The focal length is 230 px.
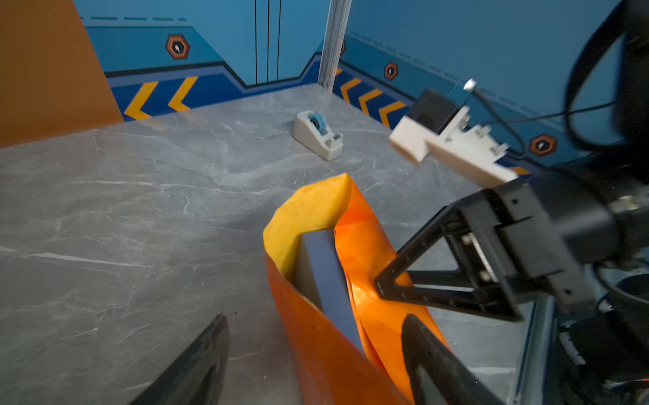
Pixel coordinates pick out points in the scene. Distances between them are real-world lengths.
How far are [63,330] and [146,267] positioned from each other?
8.0cm

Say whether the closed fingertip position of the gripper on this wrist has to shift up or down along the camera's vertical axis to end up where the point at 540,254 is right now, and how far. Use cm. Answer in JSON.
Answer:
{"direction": "up", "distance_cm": 2.3}

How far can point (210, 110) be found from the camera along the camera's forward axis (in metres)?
0.535

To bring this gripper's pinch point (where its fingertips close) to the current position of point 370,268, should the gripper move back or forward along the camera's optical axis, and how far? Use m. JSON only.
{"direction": "forward", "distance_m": 0.087}

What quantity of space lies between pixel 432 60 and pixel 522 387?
614mm

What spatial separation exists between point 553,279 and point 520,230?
0.026 m

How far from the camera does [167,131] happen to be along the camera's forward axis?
17.86 inches

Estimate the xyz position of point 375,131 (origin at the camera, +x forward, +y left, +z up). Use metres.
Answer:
(0.615, -0.156, 0.170)

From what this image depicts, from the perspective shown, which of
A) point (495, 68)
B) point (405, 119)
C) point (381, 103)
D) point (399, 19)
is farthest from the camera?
point (381, 103)

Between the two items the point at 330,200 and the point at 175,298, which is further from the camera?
the point at 175,298

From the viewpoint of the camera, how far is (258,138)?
0.495 m

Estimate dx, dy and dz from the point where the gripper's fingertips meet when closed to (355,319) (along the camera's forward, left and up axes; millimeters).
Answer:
(67, -27, -31)

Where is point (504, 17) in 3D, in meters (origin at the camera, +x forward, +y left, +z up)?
(0.460, -0.379, 0.343)

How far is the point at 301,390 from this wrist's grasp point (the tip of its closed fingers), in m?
0.171

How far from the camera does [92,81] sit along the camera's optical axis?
0.404 m

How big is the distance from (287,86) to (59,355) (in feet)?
2.336

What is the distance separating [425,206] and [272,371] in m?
0.366

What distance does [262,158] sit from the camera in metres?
0.452

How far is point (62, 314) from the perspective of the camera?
231mm

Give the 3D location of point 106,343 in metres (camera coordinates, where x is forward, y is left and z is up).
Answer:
(0.222, 0.206, -0.133)

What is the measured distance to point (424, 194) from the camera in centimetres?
46.9

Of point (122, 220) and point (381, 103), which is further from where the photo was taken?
point (381, 103)

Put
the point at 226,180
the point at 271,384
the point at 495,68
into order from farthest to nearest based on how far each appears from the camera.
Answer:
1. the point at 495,68
2. the point at 226,180
3. the point at 271,384

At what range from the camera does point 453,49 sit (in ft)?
1.751

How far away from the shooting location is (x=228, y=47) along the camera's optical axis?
21.17 inches

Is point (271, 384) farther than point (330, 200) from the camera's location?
Yes

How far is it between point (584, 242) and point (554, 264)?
0.028 meters
